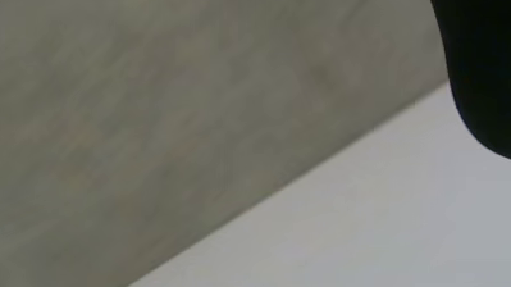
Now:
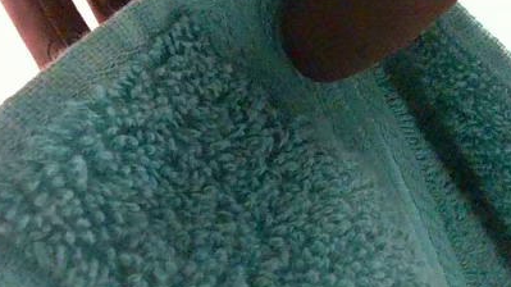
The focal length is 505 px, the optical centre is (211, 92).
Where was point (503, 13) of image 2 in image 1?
out of view
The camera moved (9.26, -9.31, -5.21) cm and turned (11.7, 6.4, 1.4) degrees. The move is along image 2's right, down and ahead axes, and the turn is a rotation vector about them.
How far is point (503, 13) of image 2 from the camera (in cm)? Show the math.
In image 1: out of view, so can't triangulate
Depth: about 102.5 cm
